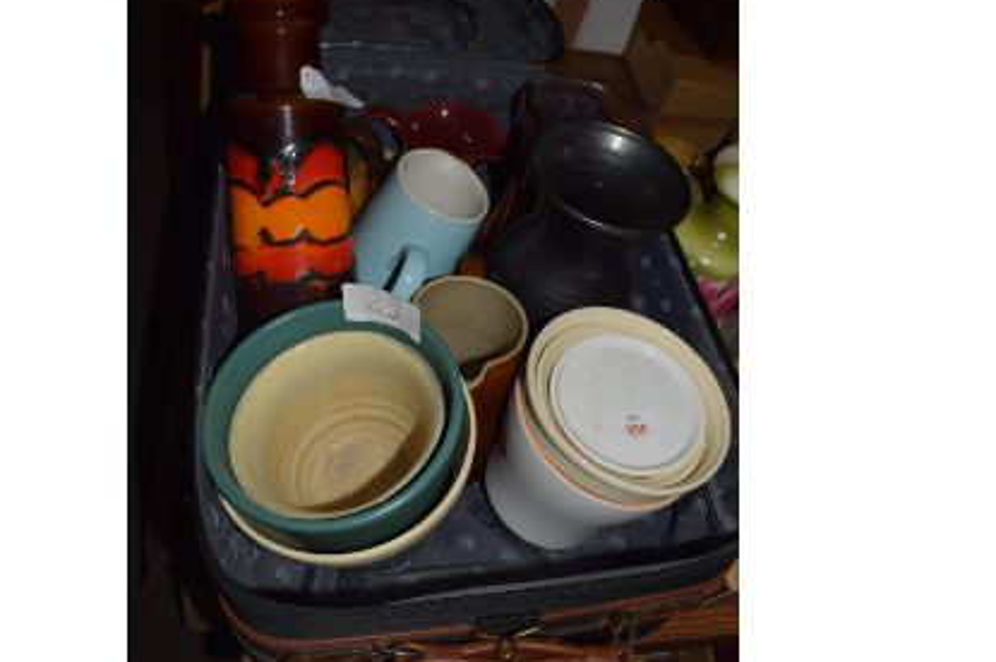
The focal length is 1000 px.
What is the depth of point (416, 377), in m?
0.77
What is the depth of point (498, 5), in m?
1.14
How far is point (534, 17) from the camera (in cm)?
112.3
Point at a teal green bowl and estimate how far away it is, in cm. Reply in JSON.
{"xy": [344, 524], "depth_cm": 66.6}
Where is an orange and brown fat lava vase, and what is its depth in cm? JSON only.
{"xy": [286, 205], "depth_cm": 78.8}
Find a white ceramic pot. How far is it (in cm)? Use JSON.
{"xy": [546, 490], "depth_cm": 75.5}
